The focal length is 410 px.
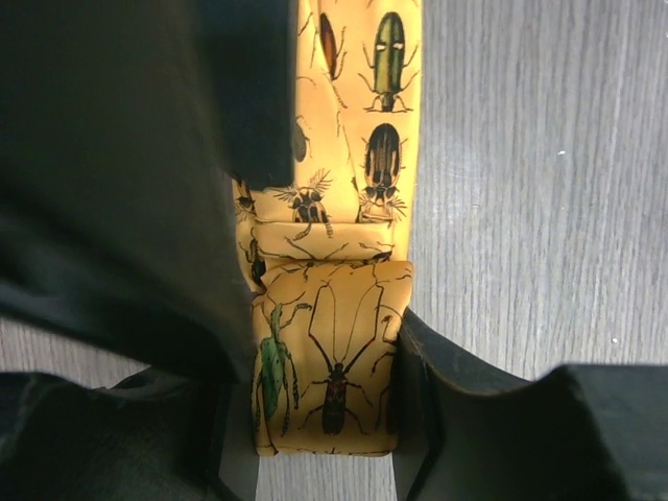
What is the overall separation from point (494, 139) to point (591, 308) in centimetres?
7.4

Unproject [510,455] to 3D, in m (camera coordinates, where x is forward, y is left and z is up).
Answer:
(0.052, -0.023, -0.026)

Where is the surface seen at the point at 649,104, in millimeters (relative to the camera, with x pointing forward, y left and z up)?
(142, -111, 52)

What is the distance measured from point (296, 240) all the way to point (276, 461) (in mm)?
96

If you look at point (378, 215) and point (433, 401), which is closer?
point (433, 401)

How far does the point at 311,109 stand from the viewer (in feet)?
0.374

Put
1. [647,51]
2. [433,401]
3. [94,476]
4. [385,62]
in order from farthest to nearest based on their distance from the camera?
[647,51] > [385,62] > [433,401] > [94,476]

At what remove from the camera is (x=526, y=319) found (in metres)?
0.154

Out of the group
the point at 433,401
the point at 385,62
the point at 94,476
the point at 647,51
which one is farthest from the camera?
the point at 647,51

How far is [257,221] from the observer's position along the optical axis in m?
0.125

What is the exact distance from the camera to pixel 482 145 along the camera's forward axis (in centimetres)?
14.4

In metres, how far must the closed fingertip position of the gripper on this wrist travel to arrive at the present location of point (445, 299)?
0.045

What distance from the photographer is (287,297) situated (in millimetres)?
117

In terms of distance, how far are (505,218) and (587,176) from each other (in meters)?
0.033

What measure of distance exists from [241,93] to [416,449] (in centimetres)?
8.8

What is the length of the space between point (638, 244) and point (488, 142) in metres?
0.068

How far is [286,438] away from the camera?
10.9 cm

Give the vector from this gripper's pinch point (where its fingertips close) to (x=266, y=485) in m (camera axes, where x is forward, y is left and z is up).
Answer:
(0.016, 0.024, -0.076)

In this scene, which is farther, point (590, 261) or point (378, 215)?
point (590, 261)

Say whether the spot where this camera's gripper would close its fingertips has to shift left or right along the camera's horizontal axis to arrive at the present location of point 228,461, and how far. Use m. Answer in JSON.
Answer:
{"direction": "left", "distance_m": 0.020}

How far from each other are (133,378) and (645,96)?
0.587ft

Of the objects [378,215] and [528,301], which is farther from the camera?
[528,301]

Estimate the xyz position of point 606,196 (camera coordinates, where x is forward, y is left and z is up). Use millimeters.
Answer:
(147, -99, 20)

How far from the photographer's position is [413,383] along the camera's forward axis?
0.096 metres

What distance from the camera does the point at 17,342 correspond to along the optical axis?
15.5 centimetres

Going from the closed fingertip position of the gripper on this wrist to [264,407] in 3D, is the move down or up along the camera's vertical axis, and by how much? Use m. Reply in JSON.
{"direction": "down", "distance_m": 0.023}

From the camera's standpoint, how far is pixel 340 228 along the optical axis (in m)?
0.123
